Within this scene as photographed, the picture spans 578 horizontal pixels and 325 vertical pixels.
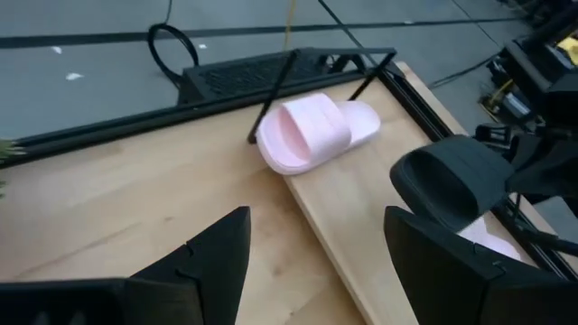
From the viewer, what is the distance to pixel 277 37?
2.195 meters

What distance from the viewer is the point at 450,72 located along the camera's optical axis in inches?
126.60

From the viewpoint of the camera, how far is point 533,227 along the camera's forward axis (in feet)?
2.089

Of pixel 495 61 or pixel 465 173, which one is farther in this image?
pixel 495 61

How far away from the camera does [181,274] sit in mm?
60

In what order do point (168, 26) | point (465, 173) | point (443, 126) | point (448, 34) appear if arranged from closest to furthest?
point (465, 173) < point (443, 126) < point (168, 26) < point (448, 34)

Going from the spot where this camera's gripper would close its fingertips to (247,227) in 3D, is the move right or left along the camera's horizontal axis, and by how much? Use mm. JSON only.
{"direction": "left", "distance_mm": 25}

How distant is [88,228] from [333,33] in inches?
104.92

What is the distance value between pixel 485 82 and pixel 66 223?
4194mm

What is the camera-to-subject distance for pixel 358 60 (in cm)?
68.6

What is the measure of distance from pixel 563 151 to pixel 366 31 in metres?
2.902

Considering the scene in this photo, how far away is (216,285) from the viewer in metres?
0.070

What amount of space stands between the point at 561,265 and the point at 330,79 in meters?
0.642

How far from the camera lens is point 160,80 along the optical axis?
4.898 feet

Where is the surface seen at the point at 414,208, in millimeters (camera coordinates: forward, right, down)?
(304, 128, 44)

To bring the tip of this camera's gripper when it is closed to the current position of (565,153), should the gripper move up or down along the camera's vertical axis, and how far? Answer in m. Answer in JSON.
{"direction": "up", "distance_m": 0.031}

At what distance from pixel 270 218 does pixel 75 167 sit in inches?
9.52

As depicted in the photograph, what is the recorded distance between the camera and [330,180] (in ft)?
1.416

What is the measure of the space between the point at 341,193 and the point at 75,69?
4.814 ft

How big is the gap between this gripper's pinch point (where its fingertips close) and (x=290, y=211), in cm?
32.2

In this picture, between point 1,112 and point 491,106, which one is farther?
point 491,106

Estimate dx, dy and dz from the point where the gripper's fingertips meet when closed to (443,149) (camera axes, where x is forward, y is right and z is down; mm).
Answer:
(192, 148, -36)

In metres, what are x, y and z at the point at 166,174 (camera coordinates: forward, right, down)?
(0.375, -0.160, 0.012)

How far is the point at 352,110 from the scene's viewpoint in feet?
1.598

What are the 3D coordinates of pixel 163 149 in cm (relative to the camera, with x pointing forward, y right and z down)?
(39.1, -17.1, -2.2)

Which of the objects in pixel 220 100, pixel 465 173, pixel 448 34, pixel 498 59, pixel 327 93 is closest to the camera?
pixel 465 173

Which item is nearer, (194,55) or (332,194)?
(332,194)
